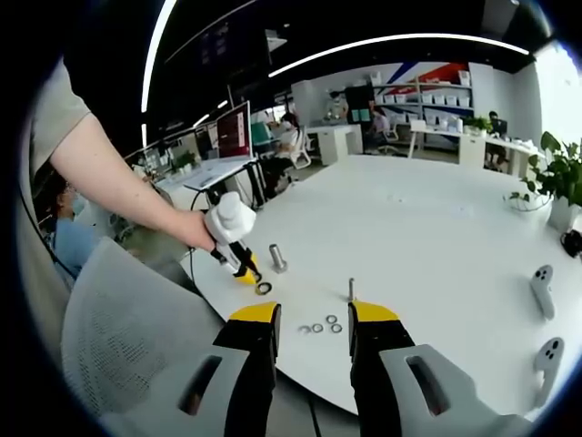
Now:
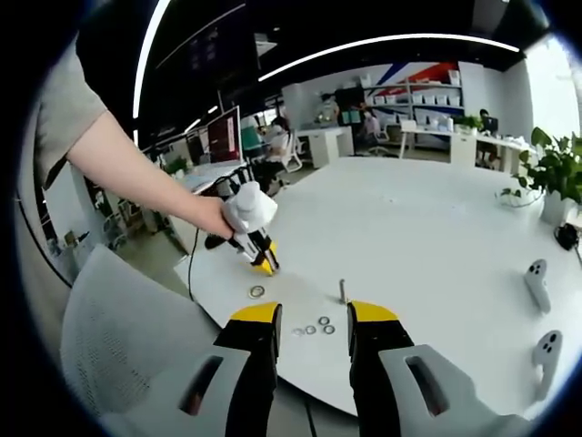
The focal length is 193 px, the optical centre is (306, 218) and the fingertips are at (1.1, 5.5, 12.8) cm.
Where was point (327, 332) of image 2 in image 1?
[334, 331]
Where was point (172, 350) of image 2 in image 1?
[176, 346]
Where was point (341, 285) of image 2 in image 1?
[350, 284]
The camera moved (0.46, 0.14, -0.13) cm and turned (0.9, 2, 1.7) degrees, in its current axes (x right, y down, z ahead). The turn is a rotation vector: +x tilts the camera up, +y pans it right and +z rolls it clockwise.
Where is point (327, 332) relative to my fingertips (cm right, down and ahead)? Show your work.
In image 1: (334, 331)
Lens distortion: too large to triangulate
Depth: about 26.8 cm
Right of the camera: about 3.4 cm
Down from the camera: about 18.1 cm
Offset = (right, down, depth) - fingertips = (3.4, 18.1, 26.8) - (1.1, 5.5, 12.8) = (2.3, 12.6, 14.0) cm
Between the fingers? no
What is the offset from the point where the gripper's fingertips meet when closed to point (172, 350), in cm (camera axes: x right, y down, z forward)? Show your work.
In image 1: (176, 346)
Lens distortion: too large to triangulate
Depth: about 18.8 cm
Right of the camera: about -20.6 cm
Down from the camera: about 20.3 cm
Offset = (right, down, depth) - fingertips = (-20.6, 20.3, 18.8) - (1.1, 5.5, 12.8) = (-21.7, 14.8, 6.0) cm
Between the fingers? no
